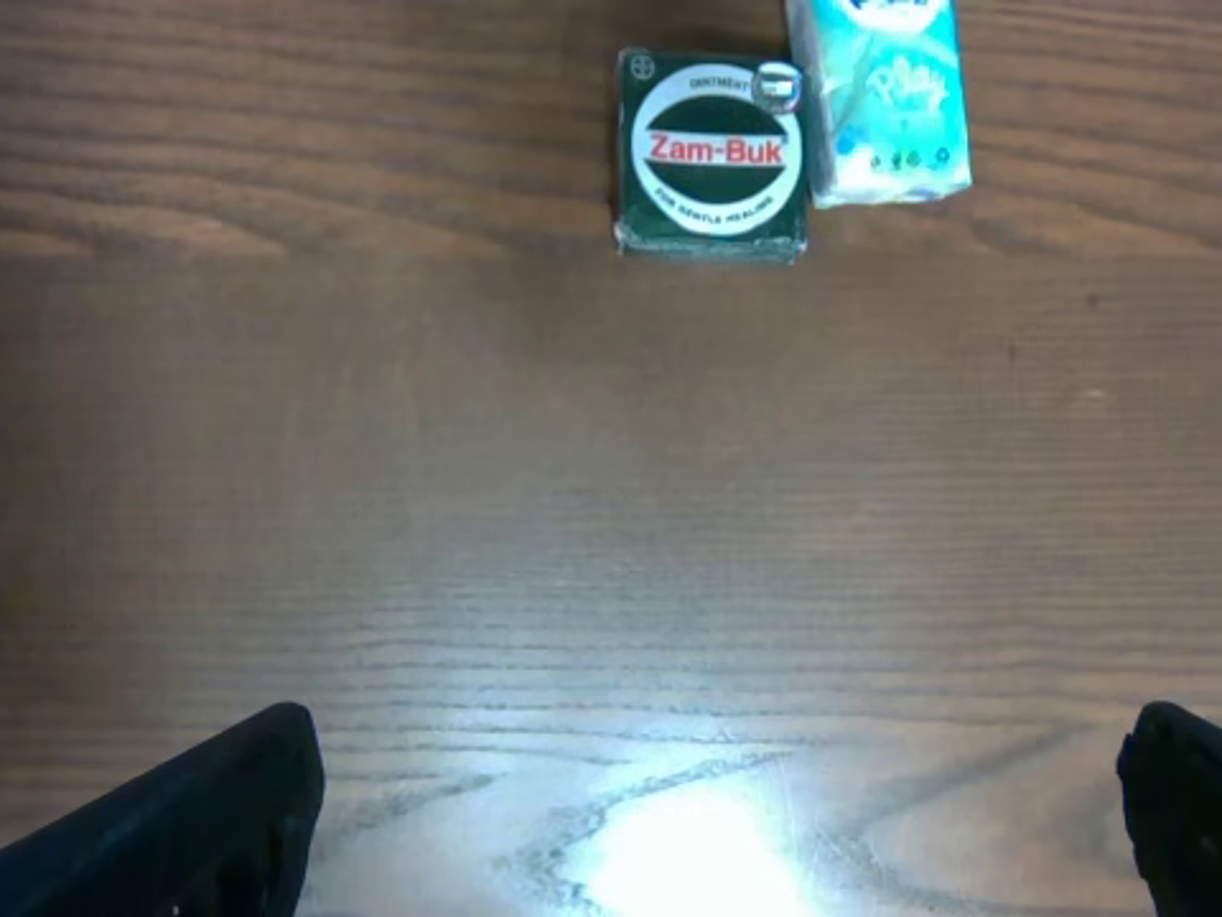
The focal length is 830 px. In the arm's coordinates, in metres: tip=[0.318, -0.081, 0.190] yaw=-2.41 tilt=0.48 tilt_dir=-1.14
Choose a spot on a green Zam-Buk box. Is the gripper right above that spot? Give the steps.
Green Zam-Buk box: at (714, 164)
Going straight down, the gripper lands at: (627, 554)
Offset right in the image ≈ 0.026 m
Offset up in the image ≈ 0.130 m
Image right, in the arm's axes = (cos(yaw), sin(yaw)) = (cos(-2.41), sin(-2.41)) = (-0.744, -0.668)
Image up, in the arm's axes = (-sin(yaw), cos(yaw)) = (0.668, -0.744)
Move = offset right × image right + offset up × image up = 0.026 × (-0.744, -0.668) + 0.130 × (0.668, -0.744) = (0.067, -0.114) m
Goal = tip + move = (0.318, -0.081) + (0.067, -0.114) = (0.385, -0.195) m
Length of the move = √(0.067² + (-0.114)²) = 0.132 m
Lined up (within 0.02 m)? 0.132 ≥ 0.02, so no
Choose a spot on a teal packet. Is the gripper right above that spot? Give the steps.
Teal packet: at (877, 47)
Going straight down, the gripper lands at: (627, 554)
Offset right in the image ≈ 0.076 m
Offset up in the image ≈ 0.168 m
Image right, in the arm's axes = (cos(yaw), sin(yaw)) = (cos(-2.41), sin(-2.41)) = (-0.744, -0.668)
Image up, in the arm's axes = (-sin(yaw), cos(yaw)) = (0.668, -0.744)
Move = offset right × image right + offset up × image up = 0.076 × (-0.744, -0.668) + 0.168 × (0.668, -0.744) = (0.056, -0.176) m
Goal = tip + move = (0.318, -0.081) + (0.056, -0.176) = (0.374, -0.257) m
Length of the move = √(0.056² + (-0.176)²) = 0.185 m
Lined up (within 0.02 m)? 0.185 ≥ 0.02, so no
